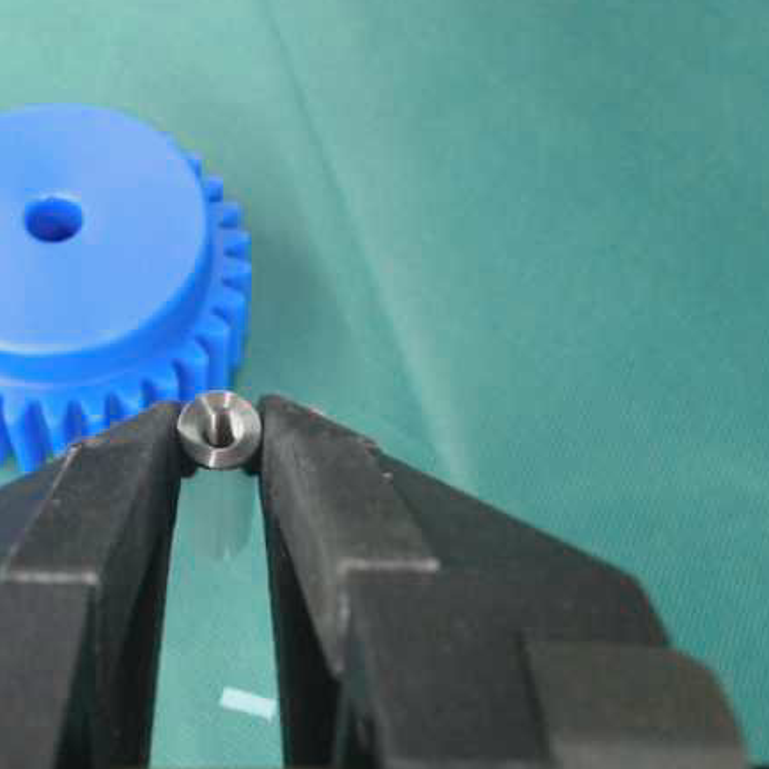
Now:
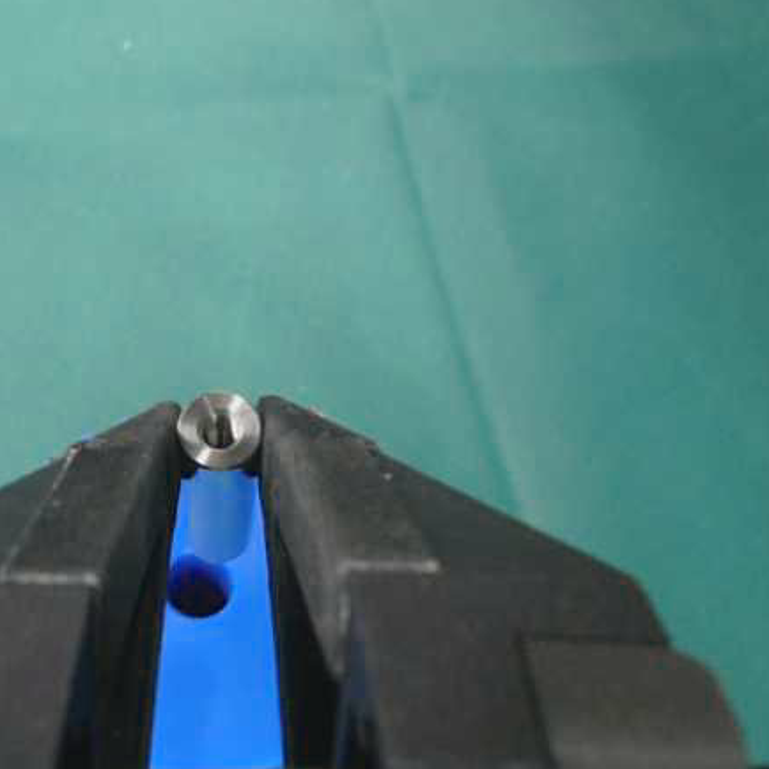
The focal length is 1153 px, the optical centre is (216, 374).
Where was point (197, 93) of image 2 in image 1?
out of view
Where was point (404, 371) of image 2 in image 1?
[247, 109]
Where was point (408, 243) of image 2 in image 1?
[250, 11]
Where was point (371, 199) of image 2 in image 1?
out of view
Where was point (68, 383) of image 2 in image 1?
out of view
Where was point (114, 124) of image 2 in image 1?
out of view
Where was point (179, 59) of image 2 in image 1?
out of view
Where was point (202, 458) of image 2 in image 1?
moved
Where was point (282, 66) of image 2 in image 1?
out of view
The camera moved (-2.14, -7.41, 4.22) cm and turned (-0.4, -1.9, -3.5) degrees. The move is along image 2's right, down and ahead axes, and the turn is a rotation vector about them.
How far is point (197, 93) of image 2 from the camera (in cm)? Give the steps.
Match in image 1: out of view, so can't triangulate
Estimated depth ~ 31.6 cm
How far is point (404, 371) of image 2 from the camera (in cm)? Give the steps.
Match in image 1: (247, 109)
Lens distortion: small
Without the rotation = (247, 109) rotated by (0.4, 1.9, 3.5) degrees = (302, 104)
Disparity in y = 104 - 371 = -267 px
Pixels from centre = 104 - 374 = -270 px
Depth = (focal length * move down - pixels from centre * move ahead) / disparity = (1153 * (-7.41) - (-270) * 4.22) / (-267) = (-8543.73 - (-1139.4)) / (-267) = -7404.33 / (-267) = 27.7 cm
